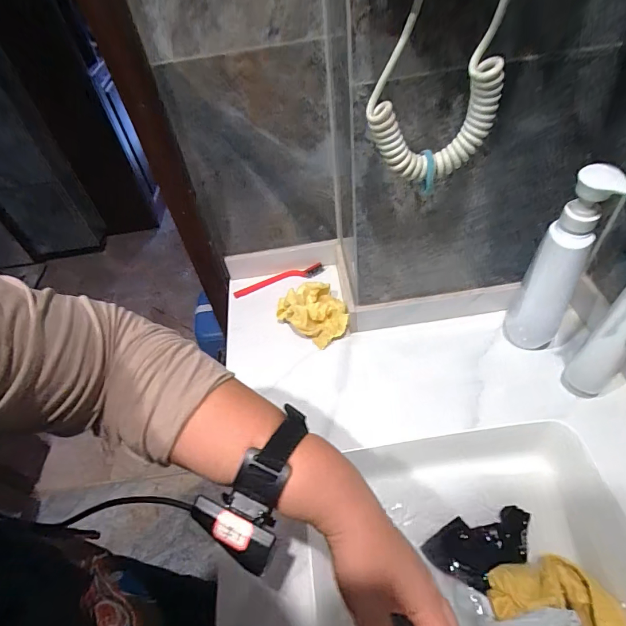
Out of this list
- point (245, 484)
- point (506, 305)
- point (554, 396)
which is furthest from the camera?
point (506, 305)

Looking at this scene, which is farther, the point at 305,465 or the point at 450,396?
the point at 450,396

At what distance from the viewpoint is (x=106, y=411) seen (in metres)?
0.305

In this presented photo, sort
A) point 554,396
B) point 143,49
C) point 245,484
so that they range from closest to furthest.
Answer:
point 245,484, point 143,49, point 554,396

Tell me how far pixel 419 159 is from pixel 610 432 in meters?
0.403

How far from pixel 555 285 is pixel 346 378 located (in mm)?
294

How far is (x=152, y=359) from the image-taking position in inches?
12.20

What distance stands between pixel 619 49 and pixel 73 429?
59.1cm

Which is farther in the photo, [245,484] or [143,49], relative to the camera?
[143,49]

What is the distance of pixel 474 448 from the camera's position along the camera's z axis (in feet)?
1.727

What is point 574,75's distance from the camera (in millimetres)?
394

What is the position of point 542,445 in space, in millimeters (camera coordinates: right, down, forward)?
(290, 167, 508)

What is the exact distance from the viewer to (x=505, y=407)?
52.2 centimetres

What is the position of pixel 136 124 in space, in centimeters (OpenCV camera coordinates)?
(-23.8, -25.4, 54.0)

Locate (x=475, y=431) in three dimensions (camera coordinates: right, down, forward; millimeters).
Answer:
(206, 150, 510)

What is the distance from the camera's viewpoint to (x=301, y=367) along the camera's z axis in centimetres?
59.2

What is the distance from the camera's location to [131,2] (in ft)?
1.447

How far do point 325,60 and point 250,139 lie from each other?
0.139 metres

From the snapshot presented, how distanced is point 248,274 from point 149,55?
0.355m

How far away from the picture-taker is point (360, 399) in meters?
0.557

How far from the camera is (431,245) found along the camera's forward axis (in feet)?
1.746

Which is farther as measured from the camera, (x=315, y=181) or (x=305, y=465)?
(x=315, y=181)

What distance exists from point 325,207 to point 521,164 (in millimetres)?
302
